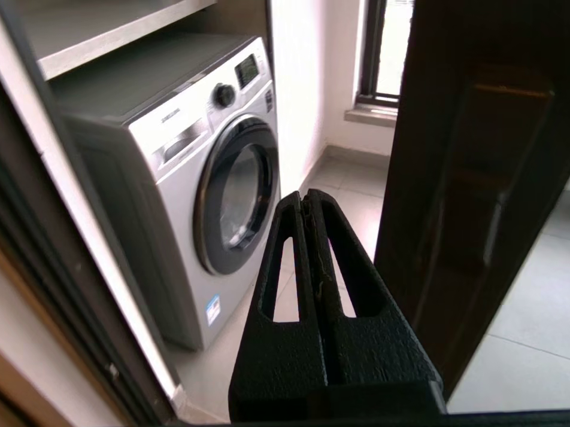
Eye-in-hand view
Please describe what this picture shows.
The picture shows a black gripper in front of a doorway, beyond which a front-loading washing machine stands beneath a shelf in a room with a tiled floor and a window.
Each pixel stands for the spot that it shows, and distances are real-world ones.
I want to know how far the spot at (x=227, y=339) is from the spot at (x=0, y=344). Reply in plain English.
I'd say 84.6 centimeters.
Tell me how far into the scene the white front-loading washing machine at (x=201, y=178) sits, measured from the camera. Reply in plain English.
97.5 centimeters or so.
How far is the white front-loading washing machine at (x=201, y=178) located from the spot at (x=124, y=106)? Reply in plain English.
24.7 centimeters
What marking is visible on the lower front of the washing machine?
A small blue and white sticker is visible on the lower front of the machine.
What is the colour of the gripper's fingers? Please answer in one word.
Black
